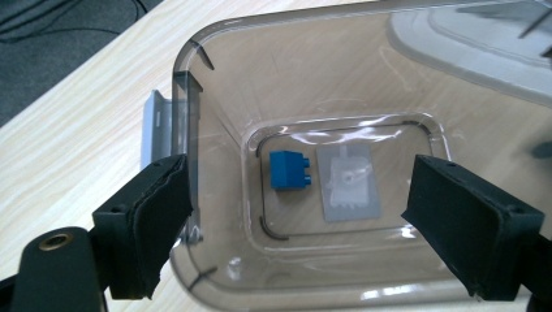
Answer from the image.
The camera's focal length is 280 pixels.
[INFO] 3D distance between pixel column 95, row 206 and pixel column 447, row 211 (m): 0.305
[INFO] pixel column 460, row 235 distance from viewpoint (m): 0.076
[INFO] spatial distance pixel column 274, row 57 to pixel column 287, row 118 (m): 0.090
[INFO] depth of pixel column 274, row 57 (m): 0.208
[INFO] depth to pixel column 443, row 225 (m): 0.082
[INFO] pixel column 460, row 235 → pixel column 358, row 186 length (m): 0.191
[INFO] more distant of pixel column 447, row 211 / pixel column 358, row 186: pixel column 358, row 186
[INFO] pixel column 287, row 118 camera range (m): 0.290
